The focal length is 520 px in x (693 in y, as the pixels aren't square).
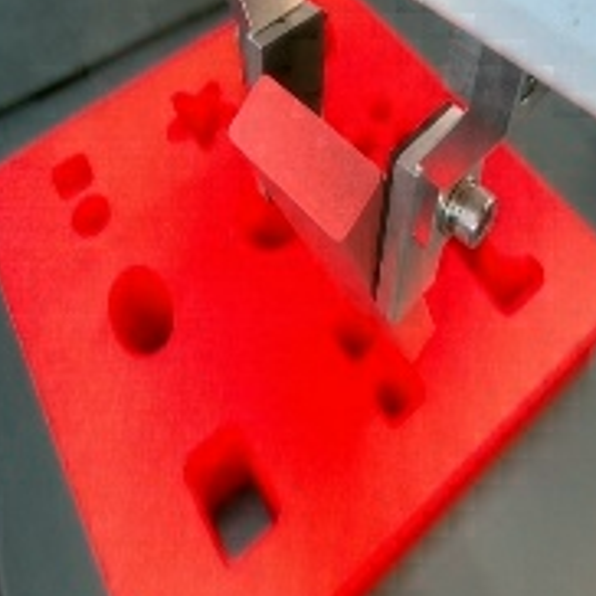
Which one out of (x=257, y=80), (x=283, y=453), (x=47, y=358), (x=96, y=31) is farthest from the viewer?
(x=96, y=31)

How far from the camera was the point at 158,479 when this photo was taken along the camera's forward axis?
0.193 m

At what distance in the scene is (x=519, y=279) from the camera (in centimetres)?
23.2

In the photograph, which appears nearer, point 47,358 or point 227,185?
point 47,358

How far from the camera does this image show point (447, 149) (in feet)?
0.346

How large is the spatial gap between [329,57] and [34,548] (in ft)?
0.790

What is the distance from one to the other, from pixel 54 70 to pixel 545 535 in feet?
1.222

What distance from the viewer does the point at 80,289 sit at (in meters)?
0.233

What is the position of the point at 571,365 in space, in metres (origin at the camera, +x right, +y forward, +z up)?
(0.122, 0.224, -0.022)

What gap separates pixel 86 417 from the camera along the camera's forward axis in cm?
20.5

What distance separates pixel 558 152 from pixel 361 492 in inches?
9.05

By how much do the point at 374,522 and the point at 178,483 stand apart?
0.243ft

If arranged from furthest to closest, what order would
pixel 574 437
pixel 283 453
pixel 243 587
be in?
pixel 574 437, pixel 283 453, pixel 243 587

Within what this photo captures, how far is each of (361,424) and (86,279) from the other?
133 mm

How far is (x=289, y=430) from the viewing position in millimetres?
199

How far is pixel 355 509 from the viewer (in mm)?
184

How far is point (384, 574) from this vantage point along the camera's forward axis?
21.9 centimetres

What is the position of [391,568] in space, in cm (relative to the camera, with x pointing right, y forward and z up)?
(4.1, 22.0, -8.9)

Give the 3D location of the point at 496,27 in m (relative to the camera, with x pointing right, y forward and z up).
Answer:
(0.029, 0.075, 0.030)

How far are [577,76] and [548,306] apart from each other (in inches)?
6.46

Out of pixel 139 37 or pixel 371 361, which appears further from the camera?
pixel 139 37

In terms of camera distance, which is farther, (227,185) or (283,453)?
(227,185)

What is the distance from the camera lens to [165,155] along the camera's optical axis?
266 millimetres
